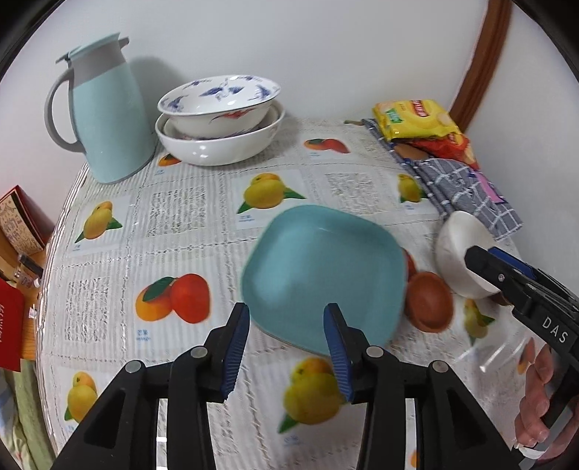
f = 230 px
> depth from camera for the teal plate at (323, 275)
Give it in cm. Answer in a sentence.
The range from the camera to the teal plate at (323, 275) is 22.2 centimeters.
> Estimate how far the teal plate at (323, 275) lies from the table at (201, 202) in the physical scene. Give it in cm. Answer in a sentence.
The distance from the table at (201, 202) to the teal plate at (323, 275) is 17.5 centimeters.
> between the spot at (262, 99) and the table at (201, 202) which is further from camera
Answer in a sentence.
Seen from the camera, of the spot at (262, 99) and the table at (201, 202) the further one is the spot at (262, 99).
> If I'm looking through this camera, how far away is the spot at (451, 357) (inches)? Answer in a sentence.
The range from the camera to the spot at (451, 357) is 7.4 inches.
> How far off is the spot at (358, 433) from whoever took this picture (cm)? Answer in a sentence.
Looking through the camera, the spot at (358, 433) is about 14.0 centimeters away.
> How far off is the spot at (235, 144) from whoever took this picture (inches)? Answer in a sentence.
The spot at (235, 144) appears at a camera distance of 10.1 inches.
